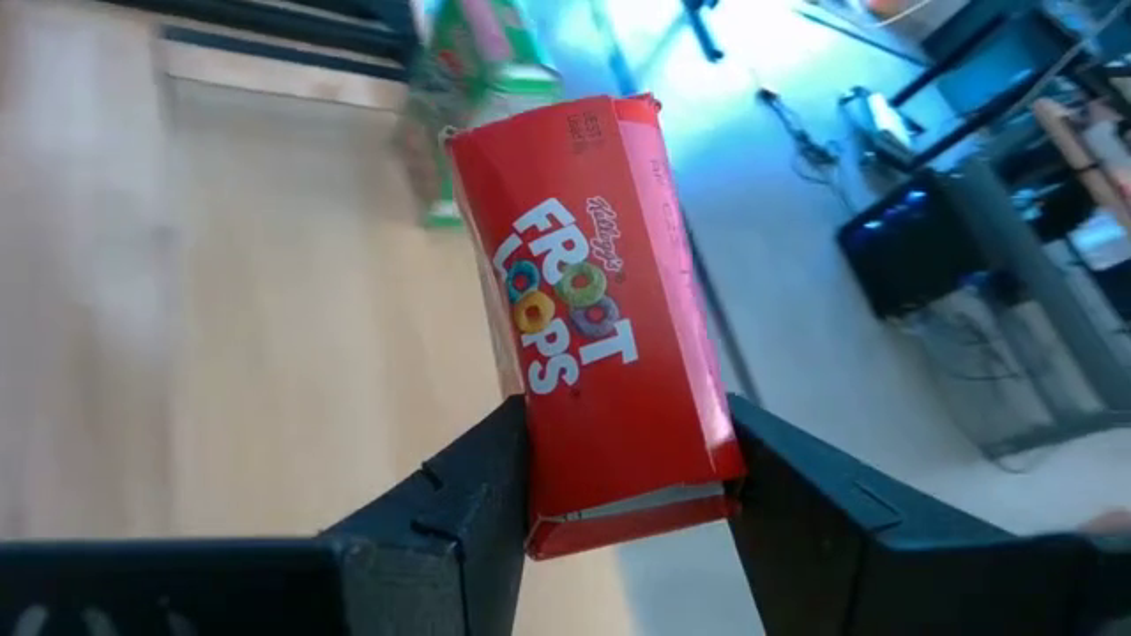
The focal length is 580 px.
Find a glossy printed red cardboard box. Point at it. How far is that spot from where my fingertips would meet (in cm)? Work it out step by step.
Where the fingertips would meet: pixel (632, 416), depth ~ 10.9 cm
Glossy printed red cardboard box: pixel (592, 373), depth ~ 8.6 cm
Forward = object depth - fingertip depth = 8.6 - 10.9 = -2.3 cm
Right of the fingertips ~ -0.8 cm
Down from the fingertips ~ -1.0 cm
Straight-line distance = sqrt(forward**2 + right**2 + down**2) = sqrt((-2.3)**2 + (-0.8)**2 + (-1.0)**2) = 2.6 cm
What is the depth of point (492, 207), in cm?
9.4
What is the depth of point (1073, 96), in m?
2.263
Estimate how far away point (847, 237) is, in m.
2.612
